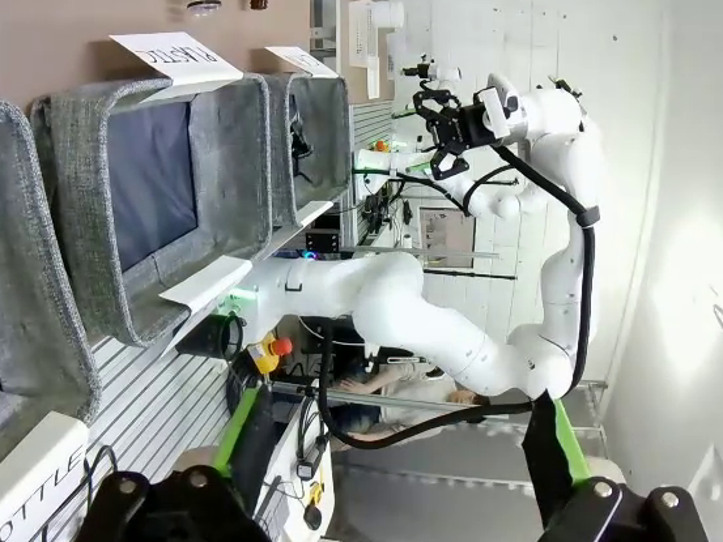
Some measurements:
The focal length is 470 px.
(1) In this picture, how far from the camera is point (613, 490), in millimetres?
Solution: 87 millimetres
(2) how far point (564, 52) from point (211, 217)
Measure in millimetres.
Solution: 3091 millimetres
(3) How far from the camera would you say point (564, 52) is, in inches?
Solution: 111.3 inches
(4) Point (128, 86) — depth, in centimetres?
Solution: 30.9 centimetres
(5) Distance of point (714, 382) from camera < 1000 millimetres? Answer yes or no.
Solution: no
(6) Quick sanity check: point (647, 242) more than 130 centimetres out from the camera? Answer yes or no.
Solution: yes
